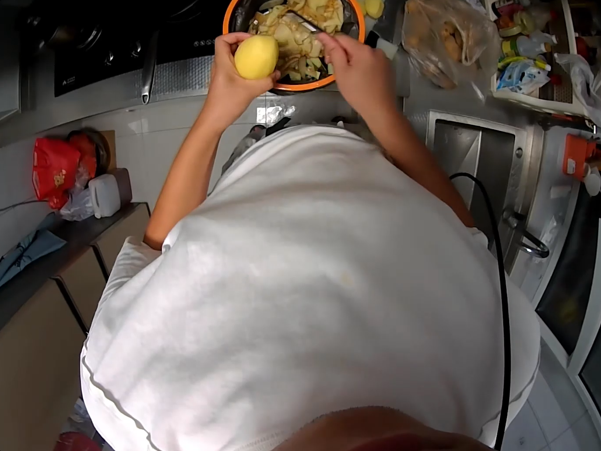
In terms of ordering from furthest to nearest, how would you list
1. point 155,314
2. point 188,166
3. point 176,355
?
point 188,166 > point 155,314 > point 176,355

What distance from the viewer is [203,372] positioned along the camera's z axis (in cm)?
16.5

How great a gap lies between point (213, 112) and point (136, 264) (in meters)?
0.23

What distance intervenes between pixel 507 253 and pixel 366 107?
939 millimetres

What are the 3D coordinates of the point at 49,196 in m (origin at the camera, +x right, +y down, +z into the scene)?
(-1.389, -0.150, 1.005)

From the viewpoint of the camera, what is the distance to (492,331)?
179 mm

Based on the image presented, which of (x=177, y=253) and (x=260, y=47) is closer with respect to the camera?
(x=177, y=253)

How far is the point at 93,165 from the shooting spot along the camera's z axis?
1208 mm

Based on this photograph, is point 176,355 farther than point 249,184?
No

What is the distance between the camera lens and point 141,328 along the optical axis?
0.19 metres

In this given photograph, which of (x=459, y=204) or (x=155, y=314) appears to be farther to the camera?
(x=459, y=204)

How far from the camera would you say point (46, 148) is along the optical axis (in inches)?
35.35

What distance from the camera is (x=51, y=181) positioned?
96.8cm

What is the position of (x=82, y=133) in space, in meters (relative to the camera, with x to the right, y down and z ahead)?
(-1.263, -0.530, 1.122)

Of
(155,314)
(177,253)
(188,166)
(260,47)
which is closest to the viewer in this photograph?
(155,314)

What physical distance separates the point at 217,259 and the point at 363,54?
0.30 metres

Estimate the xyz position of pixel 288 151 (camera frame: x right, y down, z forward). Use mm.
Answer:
(-17, -104, 372)

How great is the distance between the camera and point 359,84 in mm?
311

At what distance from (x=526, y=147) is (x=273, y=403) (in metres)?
1.07

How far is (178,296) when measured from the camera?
0.21 meters

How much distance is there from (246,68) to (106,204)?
139.9 centimetres

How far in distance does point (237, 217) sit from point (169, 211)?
17.7 centimetres

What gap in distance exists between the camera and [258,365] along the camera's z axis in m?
0.17
